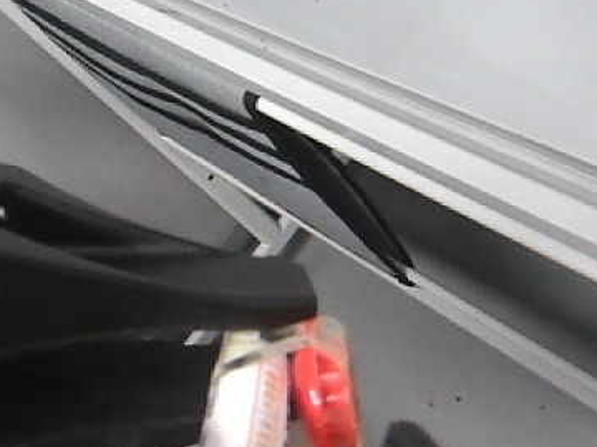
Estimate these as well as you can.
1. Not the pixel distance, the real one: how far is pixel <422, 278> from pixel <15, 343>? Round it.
59 cm
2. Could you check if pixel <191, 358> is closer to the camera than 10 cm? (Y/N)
N
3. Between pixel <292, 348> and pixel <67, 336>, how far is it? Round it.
4 cm
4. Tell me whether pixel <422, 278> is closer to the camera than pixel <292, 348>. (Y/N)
N
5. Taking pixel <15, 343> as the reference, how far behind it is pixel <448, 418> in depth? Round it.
102 cm
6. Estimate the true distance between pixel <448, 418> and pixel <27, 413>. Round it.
106 cm
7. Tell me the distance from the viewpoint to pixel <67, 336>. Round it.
14 cm
